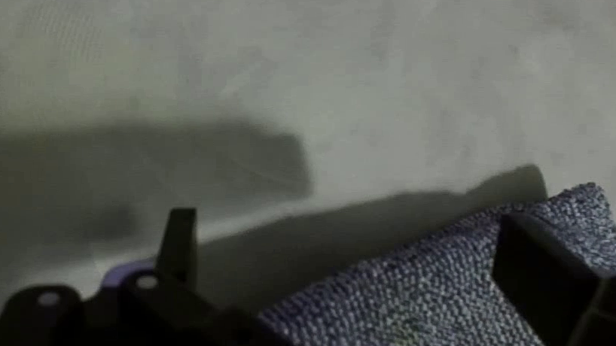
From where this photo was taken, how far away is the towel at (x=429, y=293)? 7.4 in.
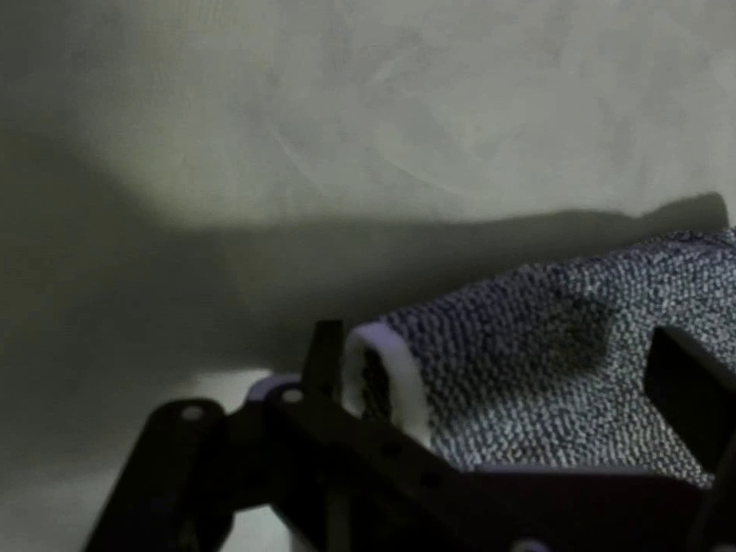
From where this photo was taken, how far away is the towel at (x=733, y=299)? 7.4 in.
